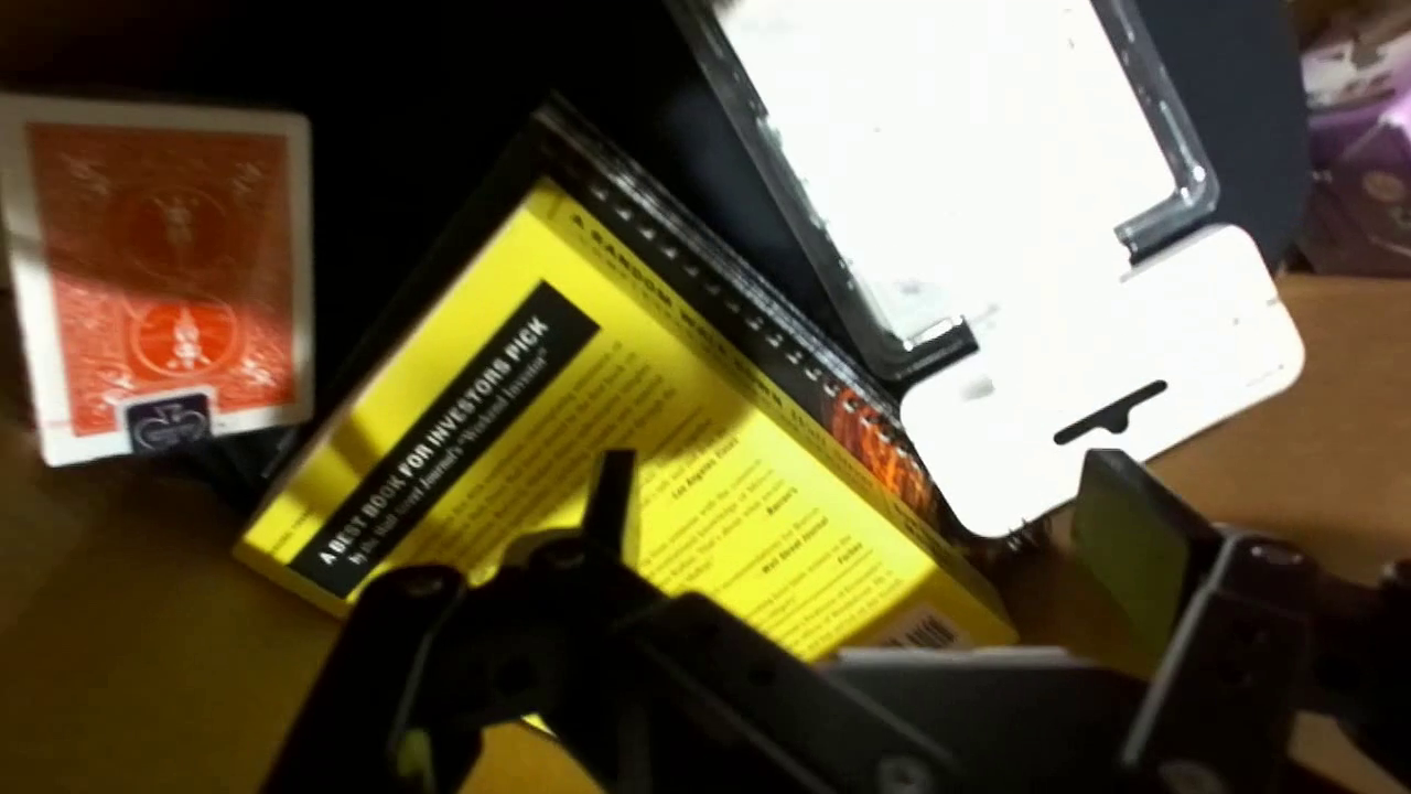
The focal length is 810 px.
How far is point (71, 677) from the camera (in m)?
0.19
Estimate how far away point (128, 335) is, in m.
0.21
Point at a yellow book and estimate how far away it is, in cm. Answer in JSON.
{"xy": [660, 442], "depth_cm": 22.4}
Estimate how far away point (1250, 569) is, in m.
0.11
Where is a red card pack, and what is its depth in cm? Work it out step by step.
Pixel: (176, 265)
Endpoints: (154, 103), (160, 450)
Span in pixels = √((160 − 154)² + (450 − 103)²) = 347 px
Physical span ≈ 9.1 cm
Depth = focal length × physical span ÷ span in pixels = 810 × 9.1 ÷ 347 = 21.2 cm
